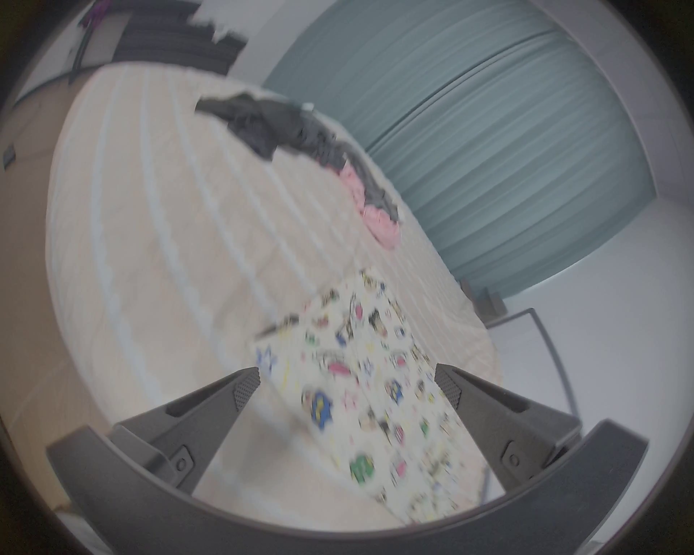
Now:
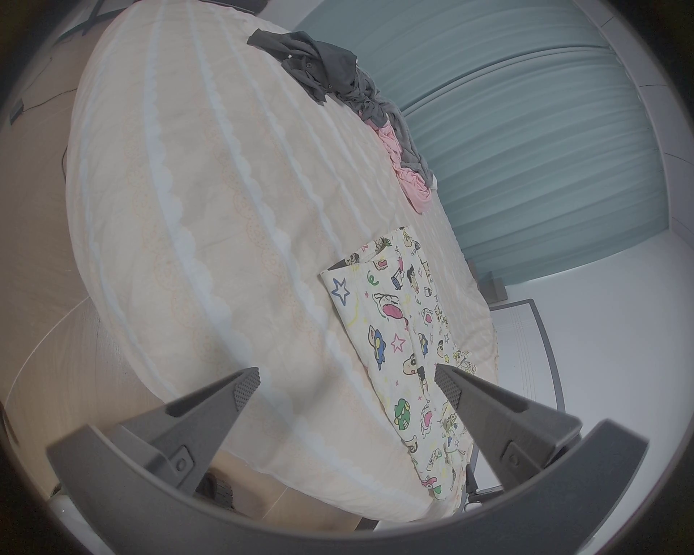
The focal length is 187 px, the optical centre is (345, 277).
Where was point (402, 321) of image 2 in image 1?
[352, 377]
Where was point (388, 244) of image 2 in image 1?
[335, 296]
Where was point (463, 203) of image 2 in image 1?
[448, 224]
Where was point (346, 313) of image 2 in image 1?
[273, 380]
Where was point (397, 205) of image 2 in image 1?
[357, 247]
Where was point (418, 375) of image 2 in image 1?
[380, 429]
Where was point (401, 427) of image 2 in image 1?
[361, 482]
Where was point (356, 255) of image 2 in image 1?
[293, 316]
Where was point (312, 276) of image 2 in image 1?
[238, 346]
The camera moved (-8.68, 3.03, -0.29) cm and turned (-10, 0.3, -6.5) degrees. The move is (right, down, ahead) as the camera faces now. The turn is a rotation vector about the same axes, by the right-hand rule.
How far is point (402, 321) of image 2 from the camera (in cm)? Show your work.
Same point in image 1: (352, 377)
Lens distortion: too large to triangulate
Depth ≈ 25.4 cm
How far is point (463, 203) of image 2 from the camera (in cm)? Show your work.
Same point in image 1: (448, 224)
Lens distortion: too large to triangulate
Depth ≈ 129.4 cm
